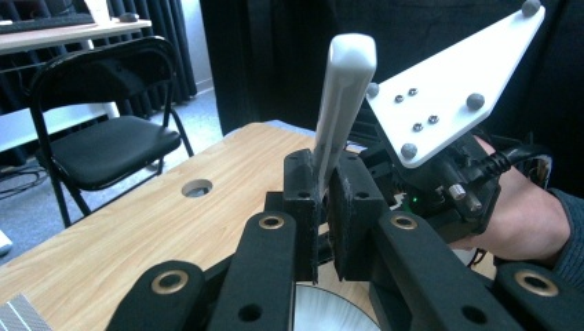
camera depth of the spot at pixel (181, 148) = 186.2 cm
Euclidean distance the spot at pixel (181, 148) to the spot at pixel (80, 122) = 53.9 cm
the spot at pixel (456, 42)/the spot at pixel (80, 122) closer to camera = the spot at pixel (456, 42)
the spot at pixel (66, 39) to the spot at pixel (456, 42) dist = 148.7 cm
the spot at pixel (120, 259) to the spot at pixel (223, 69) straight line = 121.4 cm
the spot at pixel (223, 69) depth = 143.1 cm
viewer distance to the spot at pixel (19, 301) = 32.4 cm
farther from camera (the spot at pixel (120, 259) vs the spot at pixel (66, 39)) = the spot at pixel (66, 39)
